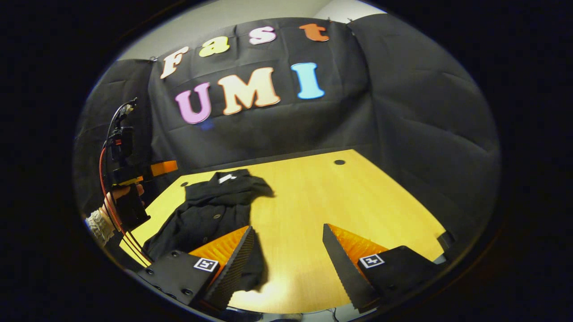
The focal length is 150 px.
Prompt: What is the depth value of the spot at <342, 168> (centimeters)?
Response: 57.5 cm.

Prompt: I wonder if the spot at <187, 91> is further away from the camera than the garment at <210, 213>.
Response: Yes.

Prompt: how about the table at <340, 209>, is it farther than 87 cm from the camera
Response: No.

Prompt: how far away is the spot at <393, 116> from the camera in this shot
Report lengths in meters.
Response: 0.656 m.

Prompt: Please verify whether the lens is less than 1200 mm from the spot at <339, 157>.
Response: Yes.

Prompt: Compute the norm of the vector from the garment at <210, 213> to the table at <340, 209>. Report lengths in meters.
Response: 0.389 m.

